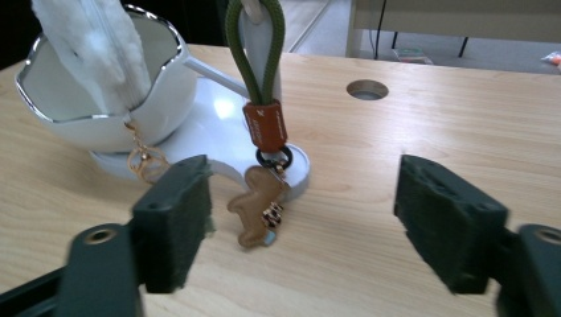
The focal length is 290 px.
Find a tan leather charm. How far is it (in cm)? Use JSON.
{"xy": [250, 205], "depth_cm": 20.2}
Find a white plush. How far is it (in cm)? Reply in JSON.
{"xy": [87, 27], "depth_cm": 17.0}
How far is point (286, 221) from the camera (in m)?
0.218
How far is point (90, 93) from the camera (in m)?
0.271
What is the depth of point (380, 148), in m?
0.272
